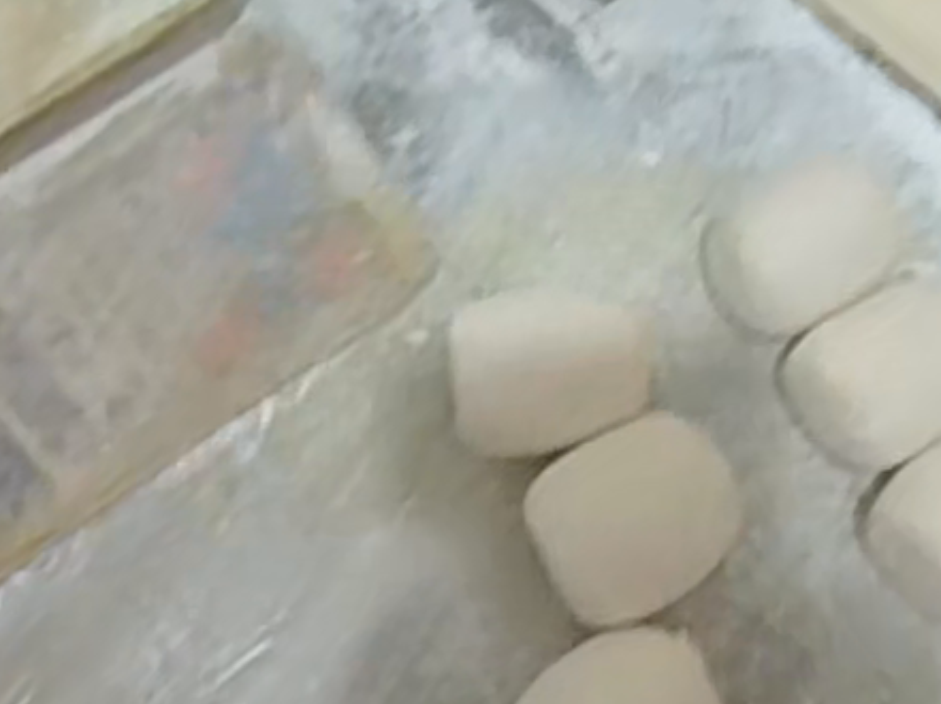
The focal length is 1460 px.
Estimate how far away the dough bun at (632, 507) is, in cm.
44.7
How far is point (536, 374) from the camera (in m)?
0.435
